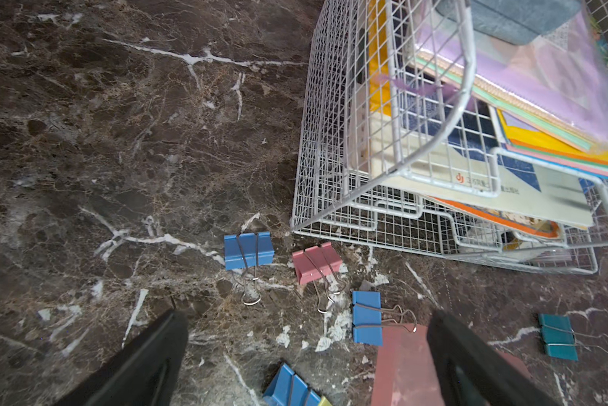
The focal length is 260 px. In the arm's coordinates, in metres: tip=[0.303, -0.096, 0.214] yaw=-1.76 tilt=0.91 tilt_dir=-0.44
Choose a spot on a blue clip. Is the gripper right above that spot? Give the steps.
Blue clip: at (248, 251)
Going straight down, the gripper lands at: (250, 304)
Gap right in the picture ≈ -0.008 m
Gap up in the picture ≈ 0.047 m
Picture right, in the arm's axes = (cos(yaw), sin(yaw)) = (cos(-1.76), sin(-1.76)) = (-0.188, -0.982)
Picture up, in the arm's axes = (-sin(yaw), cos(yaw)) = (0.982, -0.188)
Move = gap right * picture right + gap up * picture up = -0.008 * (-0.188, -0.982) + 0.047 * (0.982, -0.188) = (0.048, -0.001) m
New position = tip + move = (0.303, -0.096) + (0.048, -0.001) = (0.351, -0.097) m
Distance to move = sqrt(0.048^2 + (-0.001)^2) = 0.048 m
Lined up (within 0.02 m)? 0.048 >= 0.02, so no
